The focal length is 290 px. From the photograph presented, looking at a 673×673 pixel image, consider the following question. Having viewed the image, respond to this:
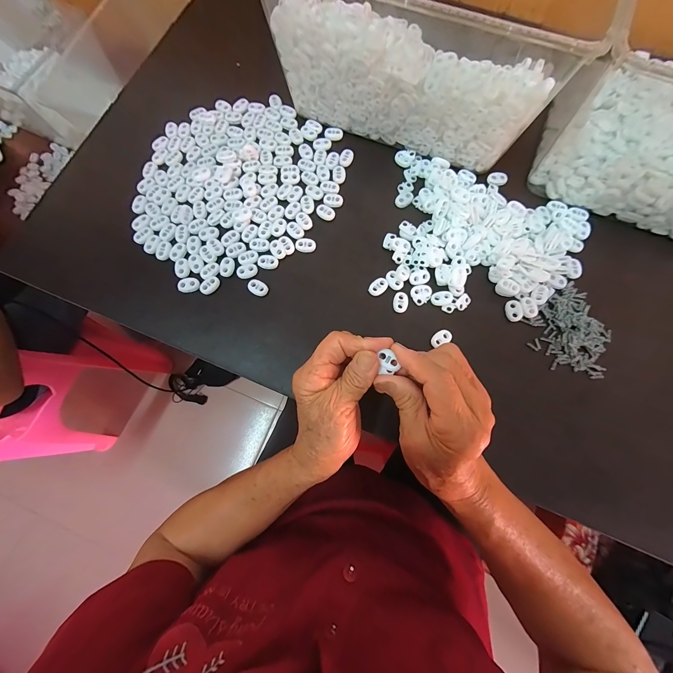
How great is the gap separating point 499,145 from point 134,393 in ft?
4.317

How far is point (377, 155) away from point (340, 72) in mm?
89

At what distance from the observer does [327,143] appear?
356mm

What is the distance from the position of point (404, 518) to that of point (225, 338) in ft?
0.965

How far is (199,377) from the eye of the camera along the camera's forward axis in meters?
0.996

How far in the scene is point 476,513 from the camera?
0.219m

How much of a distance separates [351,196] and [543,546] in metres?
0.377

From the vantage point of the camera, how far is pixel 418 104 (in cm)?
29.3

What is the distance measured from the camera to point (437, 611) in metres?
0.235

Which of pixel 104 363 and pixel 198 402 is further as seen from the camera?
pixel 198 402

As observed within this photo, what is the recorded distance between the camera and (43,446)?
81.5 cm

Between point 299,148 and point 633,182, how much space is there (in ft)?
1.185

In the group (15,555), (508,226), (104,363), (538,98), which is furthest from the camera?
(15,555)

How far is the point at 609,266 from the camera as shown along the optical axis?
1.041 ft

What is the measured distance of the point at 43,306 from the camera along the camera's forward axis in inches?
25.26

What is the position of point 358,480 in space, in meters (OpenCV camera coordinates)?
(0.032, 0.208, 0.417)

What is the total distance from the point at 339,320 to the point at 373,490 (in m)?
0.244

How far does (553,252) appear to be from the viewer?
12.28 inches

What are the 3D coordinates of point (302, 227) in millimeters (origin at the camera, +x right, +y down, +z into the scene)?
(-39, -124, 329)

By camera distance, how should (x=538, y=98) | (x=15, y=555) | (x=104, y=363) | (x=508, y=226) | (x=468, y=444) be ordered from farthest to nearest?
1. (x=15, y=555)
2. (x=104, y=363)
3. (x=508, y=226)
4. (x=538, y=98)
5. (x=468, y=444)

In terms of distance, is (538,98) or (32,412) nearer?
(538,98)

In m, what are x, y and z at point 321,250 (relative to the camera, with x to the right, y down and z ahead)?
(-0.017, -0.097, 0.328)

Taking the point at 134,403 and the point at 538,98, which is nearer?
the point at 538,98
